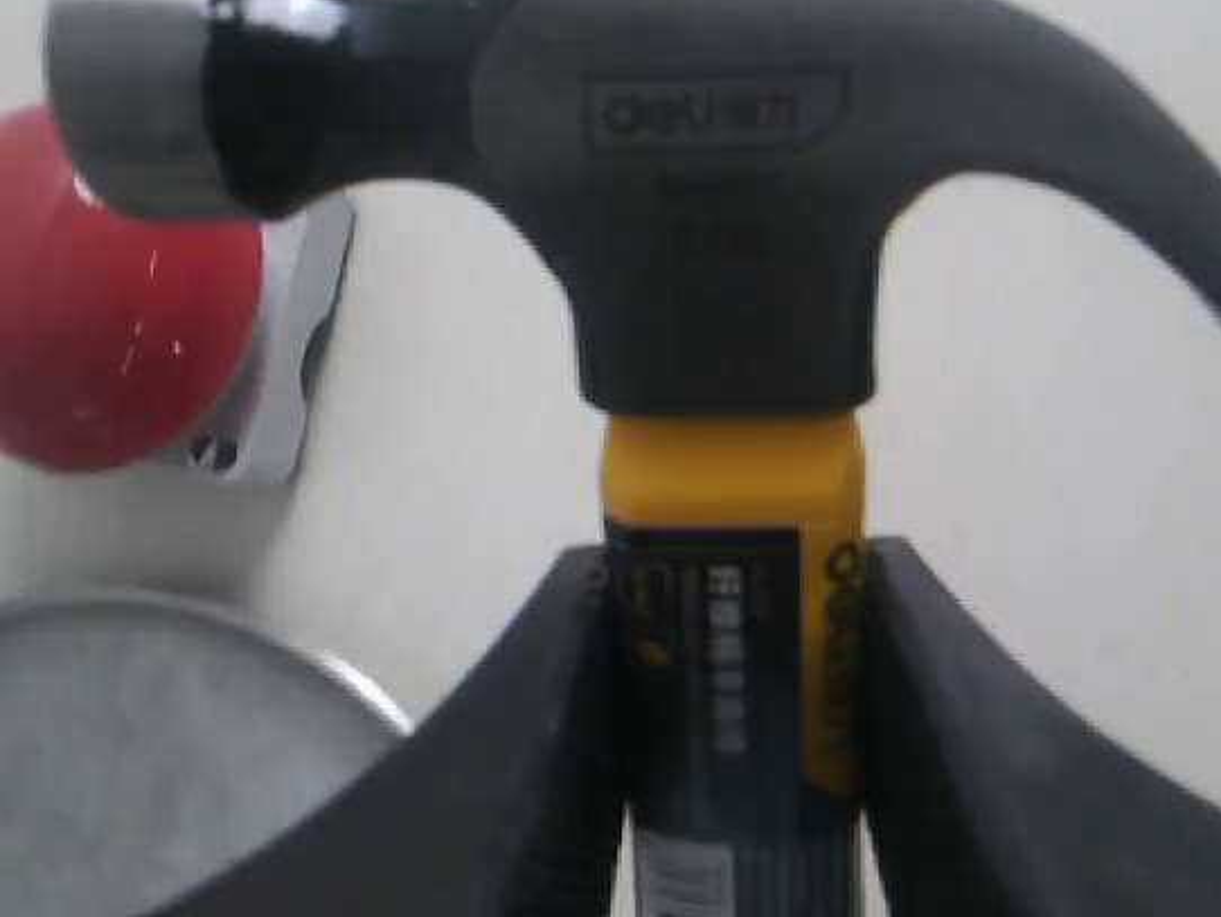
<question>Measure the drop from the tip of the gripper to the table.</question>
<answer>15.3 centimeters</answer>
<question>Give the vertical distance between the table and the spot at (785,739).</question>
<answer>17.3 centimeters</answer>
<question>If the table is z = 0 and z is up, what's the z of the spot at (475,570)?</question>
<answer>0.0 centimeters</answer>
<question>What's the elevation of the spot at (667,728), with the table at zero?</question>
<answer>17.5 centimeters</answer>
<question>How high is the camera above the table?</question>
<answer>27.3 centimeters</answer>
